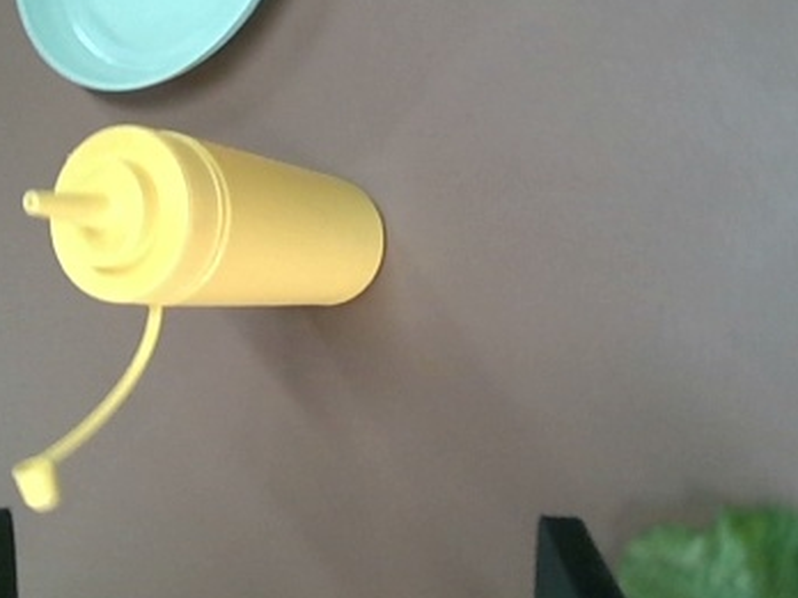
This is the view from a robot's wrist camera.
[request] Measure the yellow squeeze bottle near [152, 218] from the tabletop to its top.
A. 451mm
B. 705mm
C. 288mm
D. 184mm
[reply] D. 184mm
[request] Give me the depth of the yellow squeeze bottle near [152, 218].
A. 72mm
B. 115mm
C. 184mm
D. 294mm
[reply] D. 294mm
